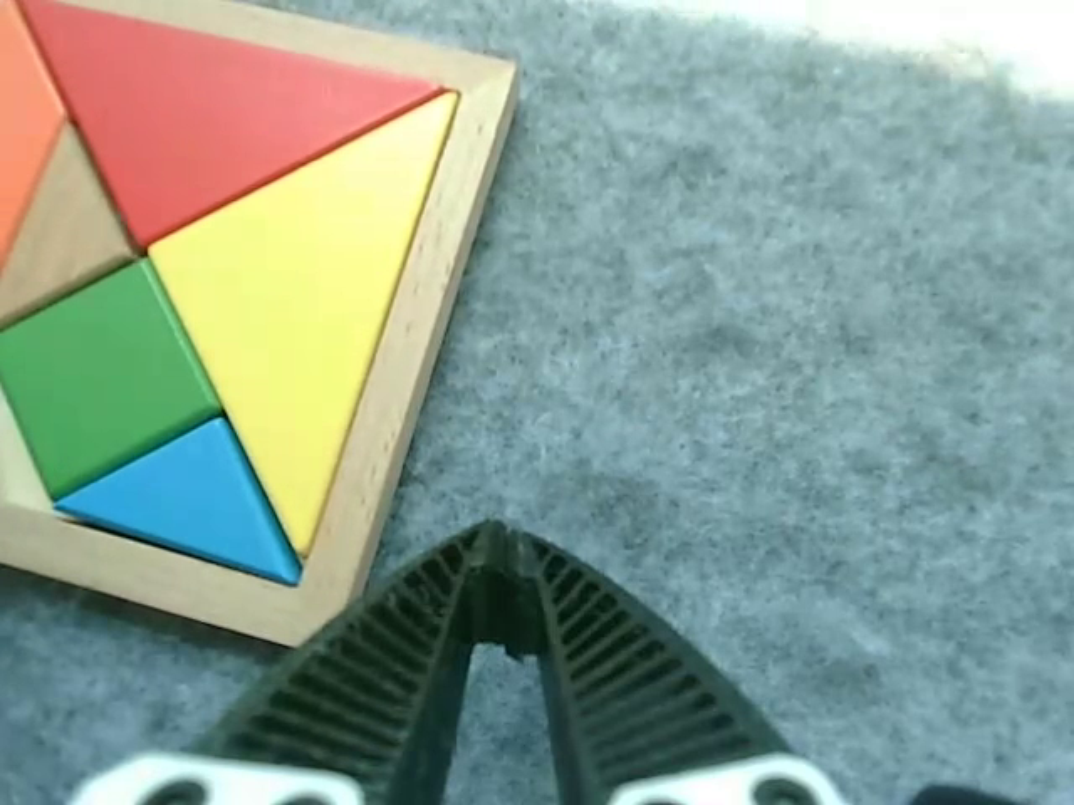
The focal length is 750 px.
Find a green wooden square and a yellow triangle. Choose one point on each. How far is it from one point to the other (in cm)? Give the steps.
Green wooden square: pixel (103, 376), depth ≈ 13.6 cm
Yellow triangle: pixel (281, 277), depth ≈ 14.0 cm
Gap in the image plane ≈ 3.5 cm
Depth gap = 14.0 - 13.6 = 0.4 cm
Straight-line distance = sqrt(gap in the image plane^2 + depth gap^2) = sqrt(3.5^2 + 0.4^2) = 3.5 cm
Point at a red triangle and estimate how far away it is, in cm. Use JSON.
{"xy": [192, 118], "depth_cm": 14.7}
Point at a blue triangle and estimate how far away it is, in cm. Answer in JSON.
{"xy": [192, 498], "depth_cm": 13.2}
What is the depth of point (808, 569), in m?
0.137
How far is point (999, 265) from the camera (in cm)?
14.8
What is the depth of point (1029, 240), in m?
0.150
